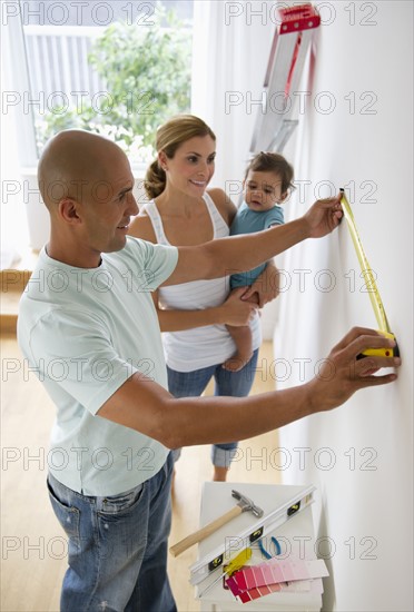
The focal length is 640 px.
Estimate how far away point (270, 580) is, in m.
1.361
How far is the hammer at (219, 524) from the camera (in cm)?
152.1
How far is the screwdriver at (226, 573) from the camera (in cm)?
139.1
